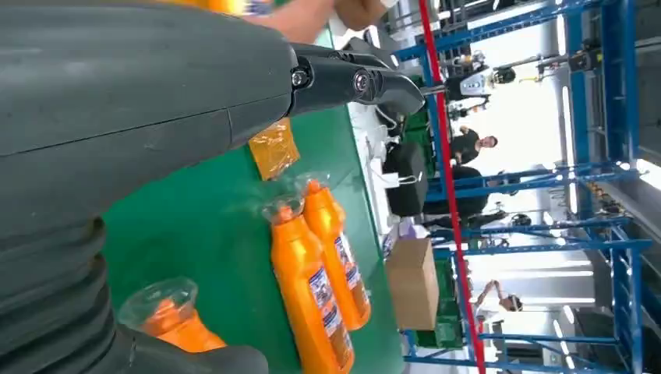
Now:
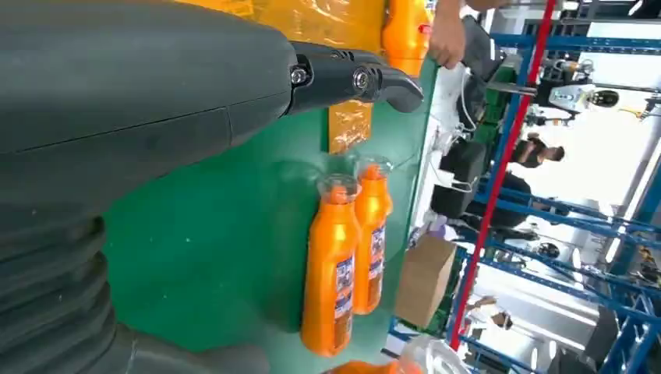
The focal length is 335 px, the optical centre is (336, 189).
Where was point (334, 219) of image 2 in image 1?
[289, 237]
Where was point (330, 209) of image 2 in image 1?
[282, 230]
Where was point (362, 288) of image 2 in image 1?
[347, 300]
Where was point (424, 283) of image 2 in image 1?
[413, 284]
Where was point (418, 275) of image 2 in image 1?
[405, 279]
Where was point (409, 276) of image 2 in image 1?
[397, 284]
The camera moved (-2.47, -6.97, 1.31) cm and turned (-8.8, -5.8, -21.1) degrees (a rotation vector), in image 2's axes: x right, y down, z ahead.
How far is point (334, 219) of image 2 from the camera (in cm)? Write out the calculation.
Same point in image 1: (289, 237)
Lens distortion: small
Without the rotation = (289, 237) rotated by (8.8, 5.8, 21.1) degrees = (318, 172)
Disparity in y = 172 − 219 = -47 px
Pixels from centre = 172 − 189 = -17 px
Depth = (focal length × move down − pixels from centre × move ahead) ÷ disparity = (335 × (-6.97) − (-17) × 1.31) ÷ (-47) = (-2334.95 − (-22.27)) ÷ (-47) = -2312.68 ÷ (-47) = 49.2 cm
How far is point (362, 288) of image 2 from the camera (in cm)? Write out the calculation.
Same point in image 1: (347, 300)
Lens distortion: small
Without the rotation = (347, 300) rotated by (8.8, 5.8, 21.1) degrees = (349, 249)
Disparity in y = 249 − 288 = -39 px
Pixels from centre = 249 − 189 = 60 px
Depth = (focal length × move down − pixels from centre × move ahead) ÷ disparity = (335 × (-6.97) − 60 × 1.31) ÷ (-39) = (-2334.95 − 78.6) ÷ (-39) = -2413.55 ÷ (-39) = 61.9 cm
